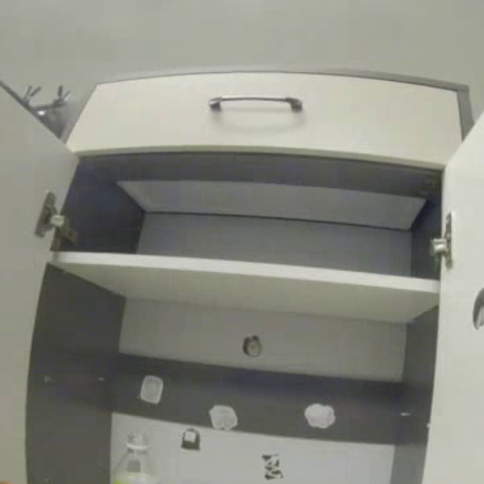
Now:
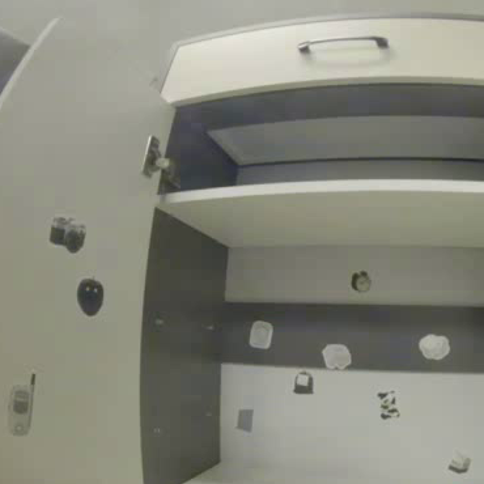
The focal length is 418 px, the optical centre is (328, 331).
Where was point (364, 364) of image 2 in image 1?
[250, 427]
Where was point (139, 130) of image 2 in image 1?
[36, 185]
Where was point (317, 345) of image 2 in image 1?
[205, 405]
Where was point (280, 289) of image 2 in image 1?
[173, 347]
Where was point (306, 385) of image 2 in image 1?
[193, 441]
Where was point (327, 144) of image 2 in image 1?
[234, 202]
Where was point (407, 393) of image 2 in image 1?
[291, 456]
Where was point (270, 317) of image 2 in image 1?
[161, 373]
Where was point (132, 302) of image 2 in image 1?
[18, 366]
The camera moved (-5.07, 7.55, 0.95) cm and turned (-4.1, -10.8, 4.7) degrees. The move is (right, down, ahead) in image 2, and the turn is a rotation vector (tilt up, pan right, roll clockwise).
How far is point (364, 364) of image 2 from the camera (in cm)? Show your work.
In image 1: (250, 427)
Lens distortion: too large to triangulate
Estimated depth ≈ 70.8 cm
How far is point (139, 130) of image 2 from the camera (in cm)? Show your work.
In image 1: (36, 185)
Lens distortion: too large to triangulate
Estimated depth ≈ 39.0 cm
